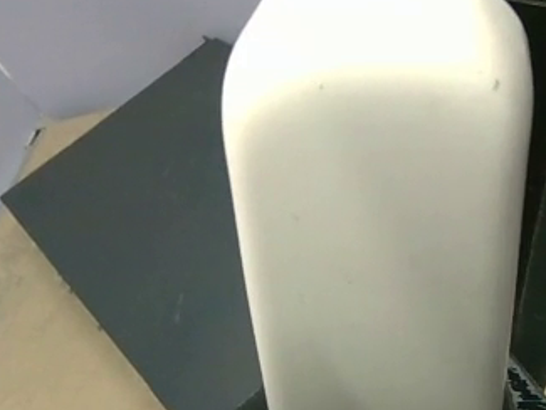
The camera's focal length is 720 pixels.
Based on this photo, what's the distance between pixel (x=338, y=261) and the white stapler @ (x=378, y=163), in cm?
Somewhere around 1.2 centimetres.
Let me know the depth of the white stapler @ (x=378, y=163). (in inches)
Approximately 2.7 inches.
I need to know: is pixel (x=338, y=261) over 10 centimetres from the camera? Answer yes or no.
No
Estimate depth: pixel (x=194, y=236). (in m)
About 0.648 metres from the camera.
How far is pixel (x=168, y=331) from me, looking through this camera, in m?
It's roughly 0.582 metres from the lens.
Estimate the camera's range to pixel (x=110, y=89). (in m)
Estimated at 0.985 metres.
